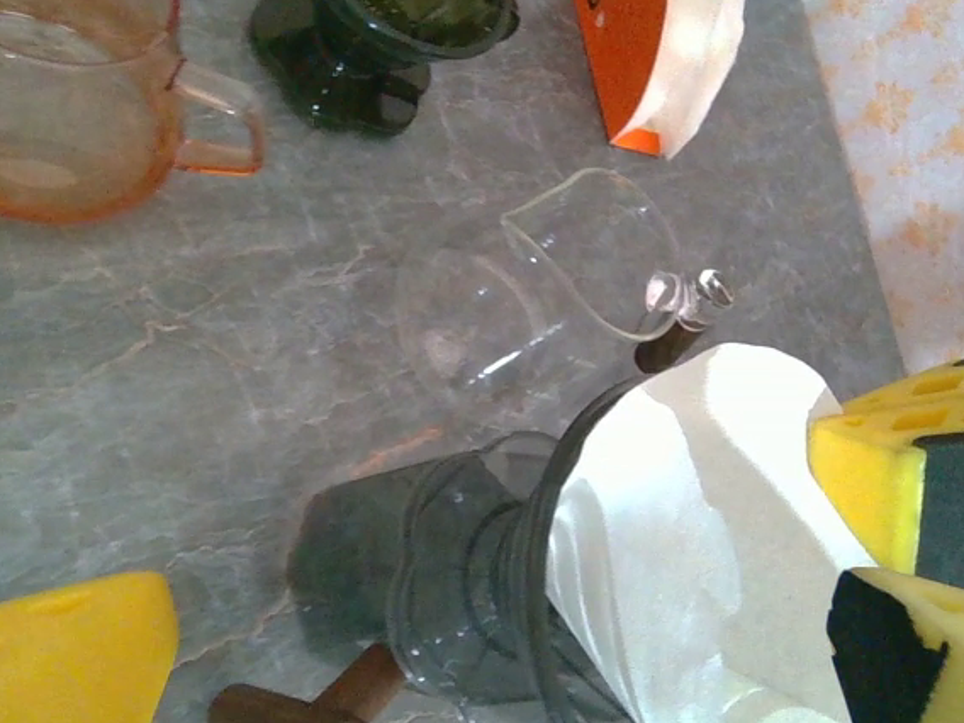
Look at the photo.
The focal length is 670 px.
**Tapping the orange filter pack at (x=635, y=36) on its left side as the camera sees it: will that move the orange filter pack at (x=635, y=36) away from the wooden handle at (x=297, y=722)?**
Yes

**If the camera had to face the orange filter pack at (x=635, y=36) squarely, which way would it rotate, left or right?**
Right

